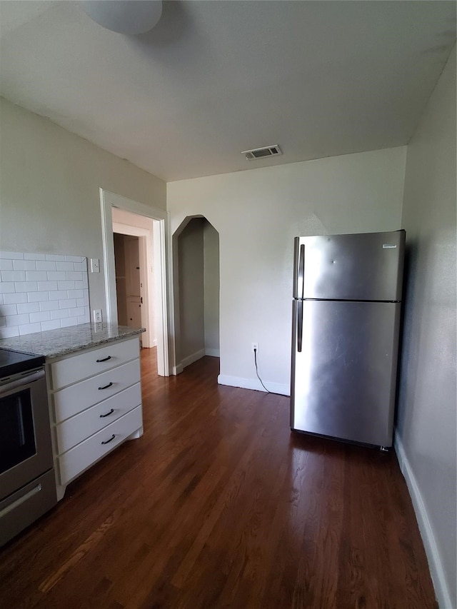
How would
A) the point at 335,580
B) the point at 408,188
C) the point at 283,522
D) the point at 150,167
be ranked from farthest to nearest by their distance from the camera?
the point at 150,167
the point at 408,188
the point at 283,522
the point at 335,580

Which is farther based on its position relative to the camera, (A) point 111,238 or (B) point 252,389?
(B) point 252,389

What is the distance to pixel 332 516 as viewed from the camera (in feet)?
4.77

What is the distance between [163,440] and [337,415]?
1.38 m

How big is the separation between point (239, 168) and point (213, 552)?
3.09 meters

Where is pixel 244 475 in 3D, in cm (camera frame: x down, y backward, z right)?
(114, -176, 11)

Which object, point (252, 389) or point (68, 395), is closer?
point (68, 395)

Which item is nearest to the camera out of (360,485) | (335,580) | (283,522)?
(335,580)

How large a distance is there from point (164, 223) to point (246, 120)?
1.63 m

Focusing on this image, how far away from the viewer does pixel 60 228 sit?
2.06 m

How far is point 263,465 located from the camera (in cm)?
185

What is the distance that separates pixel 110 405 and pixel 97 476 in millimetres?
454

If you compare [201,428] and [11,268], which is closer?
[11,268]

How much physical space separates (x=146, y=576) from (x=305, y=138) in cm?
296

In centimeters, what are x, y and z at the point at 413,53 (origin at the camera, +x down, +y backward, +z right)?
(-128, -135, 94)

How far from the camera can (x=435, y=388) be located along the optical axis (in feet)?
4.31

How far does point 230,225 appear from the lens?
119 inches

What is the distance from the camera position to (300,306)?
2035mm

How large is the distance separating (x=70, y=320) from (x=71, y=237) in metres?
0.67

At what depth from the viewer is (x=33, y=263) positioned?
186 centimetres

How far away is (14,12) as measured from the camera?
1.14 meters

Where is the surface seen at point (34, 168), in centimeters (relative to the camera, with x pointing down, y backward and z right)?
(-96, -187, -138)

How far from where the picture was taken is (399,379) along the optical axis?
2.09m
